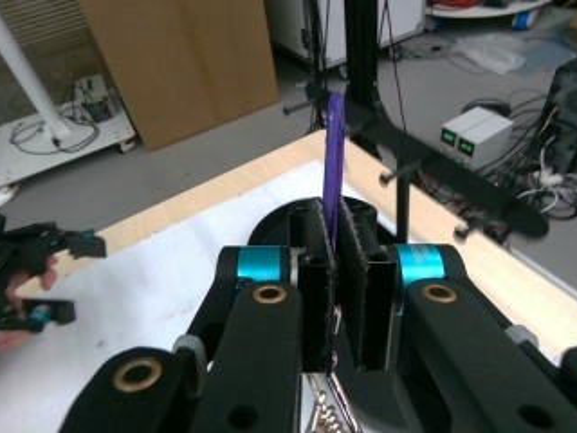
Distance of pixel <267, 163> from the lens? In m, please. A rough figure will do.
approx. 0.64 meters
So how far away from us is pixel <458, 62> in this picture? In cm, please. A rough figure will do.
approx. 207 centimeters
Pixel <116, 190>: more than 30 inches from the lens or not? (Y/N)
Y
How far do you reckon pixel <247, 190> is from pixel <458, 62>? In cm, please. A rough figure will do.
approx. 193 centimeters
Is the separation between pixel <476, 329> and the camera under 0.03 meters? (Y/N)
N
